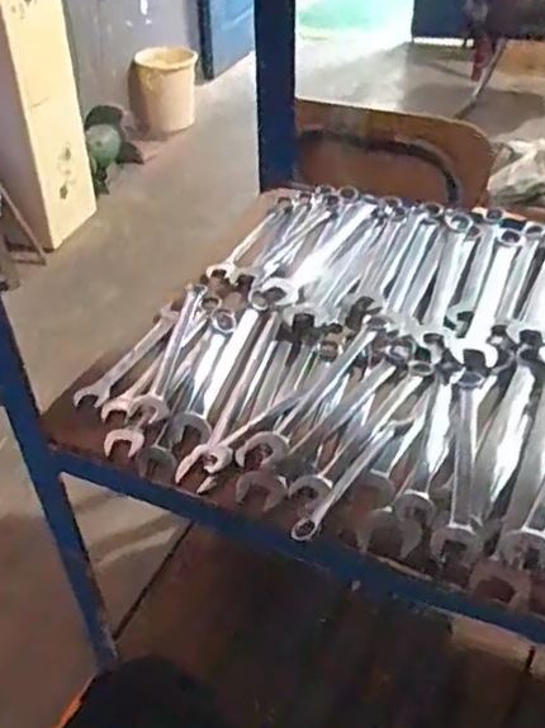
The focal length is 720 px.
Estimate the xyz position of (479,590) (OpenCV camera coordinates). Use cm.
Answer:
(15.4, 17.2, 55.3)

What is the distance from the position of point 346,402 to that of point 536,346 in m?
0.197

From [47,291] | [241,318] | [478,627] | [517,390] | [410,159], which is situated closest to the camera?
[478,627]

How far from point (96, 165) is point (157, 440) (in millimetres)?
2012

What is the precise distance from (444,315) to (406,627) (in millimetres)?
380

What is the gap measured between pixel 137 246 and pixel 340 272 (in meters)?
1.491

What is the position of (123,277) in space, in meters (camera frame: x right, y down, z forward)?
(-0.465, -0.264, 2.202)

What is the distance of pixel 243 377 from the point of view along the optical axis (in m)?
0.761

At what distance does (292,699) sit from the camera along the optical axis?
1.854 ft

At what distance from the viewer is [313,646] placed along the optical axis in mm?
578

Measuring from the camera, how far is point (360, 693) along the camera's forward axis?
0.555m

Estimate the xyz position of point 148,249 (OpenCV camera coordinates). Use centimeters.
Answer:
(-39.5, -35.6, 225.8)

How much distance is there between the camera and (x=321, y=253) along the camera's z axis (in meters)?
0.929

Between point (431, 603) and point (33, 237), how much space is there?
2040 mm

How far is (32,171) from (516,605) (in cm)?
205.7

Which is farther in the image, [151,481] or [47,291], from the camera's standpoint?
[47,291]

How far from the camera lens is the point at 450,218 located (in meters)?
0.969

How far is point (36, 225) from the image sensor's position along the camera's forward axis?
2307 mm

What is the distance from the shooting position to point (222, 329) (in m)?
0.808

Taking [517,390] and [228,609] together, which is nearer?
[228,609]

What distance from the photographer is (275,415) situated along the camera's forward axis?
2.350 ft

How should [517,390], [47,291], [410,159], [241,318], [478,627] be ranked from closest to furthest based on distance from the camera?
[478,627]
[517,390]
[241,318]
[410,159]
[47,291]

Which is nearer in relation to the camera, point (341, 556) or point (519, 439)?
point (341, 556)
